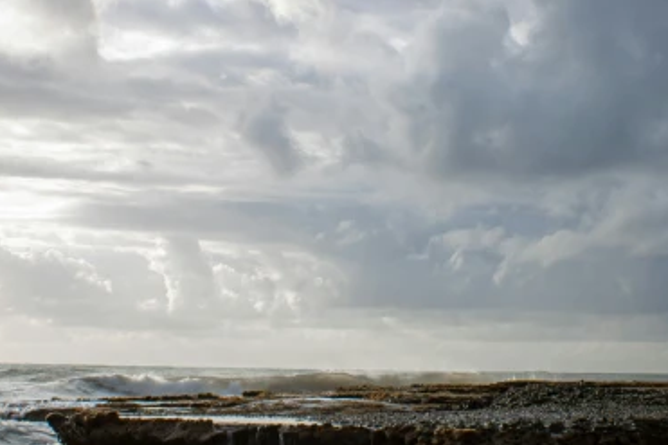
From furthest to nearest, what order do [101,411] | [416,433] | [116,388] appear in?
[116,388] → [101,411] → [416,433]

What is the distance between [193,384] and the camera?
58.2 m

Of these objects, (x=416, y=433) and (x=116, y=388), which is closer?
(x=416, y=433)

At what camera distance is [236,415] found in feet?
73.1

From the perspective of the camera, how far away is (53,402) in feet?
106

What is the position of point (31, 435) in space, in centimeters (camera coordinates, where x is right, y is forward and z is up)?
(-669, 2301, -471)

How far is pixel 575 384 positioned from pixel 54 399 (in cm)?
2032

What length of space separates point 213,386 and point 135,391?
27.3ft

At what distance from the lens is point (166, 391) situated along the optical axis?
53290mm

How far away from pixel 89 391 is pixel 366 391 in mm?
15691

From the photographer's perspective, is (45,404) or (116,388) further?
(116,388)

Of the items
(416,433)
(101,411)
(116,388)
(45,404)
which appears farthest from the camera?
(116,388)

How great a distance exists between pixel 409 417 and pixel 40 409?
34.0 feet

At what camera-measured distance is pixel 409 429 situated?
16913 mm

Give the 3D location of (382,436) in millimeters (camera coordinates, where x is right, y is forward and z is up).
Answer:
(794, 16813, -3498)

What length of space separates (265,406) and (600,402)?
9.89 m

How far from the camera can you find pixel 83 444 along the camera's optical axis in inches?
778

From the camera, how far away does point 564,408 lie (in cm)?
2610

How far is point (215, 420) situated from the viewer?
1925cm

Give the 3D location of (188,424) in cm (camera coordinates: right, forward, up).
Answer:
(-262, 1867, -364)

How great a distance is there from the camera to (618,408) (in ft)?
81.6

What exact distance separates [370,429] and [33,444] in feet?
26.6

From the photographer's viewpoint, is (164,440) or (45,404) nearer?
(164,440)
